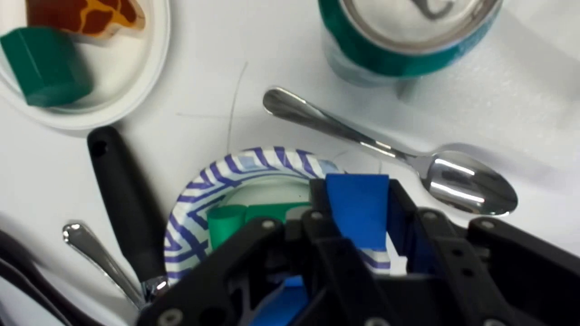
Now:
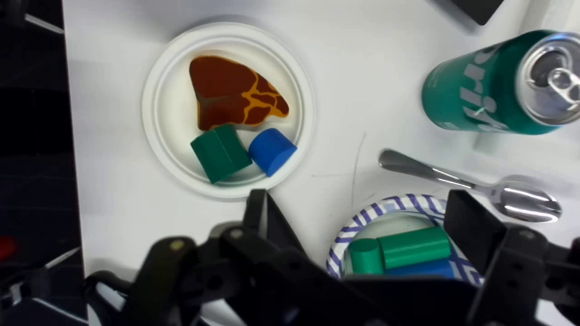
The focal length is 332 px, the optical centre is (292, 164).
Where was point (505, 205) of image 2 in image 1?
[431, 182]
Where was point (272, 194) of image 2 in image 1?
[122, 132]
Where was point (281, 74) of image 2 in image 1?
out of view
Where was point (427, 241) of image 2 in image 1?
hidden
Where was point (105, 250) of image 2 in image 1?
out of view
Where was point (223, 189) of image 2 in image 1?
[56, 116]
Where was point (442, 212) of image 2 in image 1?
[322, 177]
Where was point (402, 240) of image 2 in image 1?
[278, 211]
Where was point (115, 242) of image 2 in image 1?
out of view
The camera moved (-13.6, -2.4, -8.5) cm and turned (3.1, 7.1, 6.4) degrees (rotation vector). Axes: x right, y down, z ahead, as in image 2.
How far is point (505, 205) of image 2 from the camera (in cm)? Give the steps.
Same point in image 1: (431, 182)
Lens distortion: small
With the camera's turn undone = (431, 182) rotated by (-3.1, -7.1, -6.4) degrees = (387, 186)
Parallax in x = 387 − 505 = -118 px
Pixels from centre = 387 − 292 = 95 px
Depth = (focal length × move right − pixels from centre × move ahead) / parallax = (332 × (-13.6) − 95 × (-8.5)) / (-118) = (-4515.2 − (-807.5)) / (-118) = -3707.7 / (-118) = 31.4 cm
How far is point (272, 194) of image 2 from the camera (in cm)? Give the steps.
Same point in image 1: (122, 132)
Lens distortion: small
With the camera's turn undone = (122, 132) rotated by (-3.1, -7.1, -6.4) degrees = (65, 171)
Parallax in x = 65 − 272 = -207 px
Pixels from centre = 65 − 292 = -227 px
Depth = (focal length × move right − pixels from centre × move ahead) / parallax = (332 × (-13.6) − (-227) × (-8.5)) / (-207) = (-4515.2 − 1929.5) / (-207) = -6444.7 / (-207) = 31.1 cm
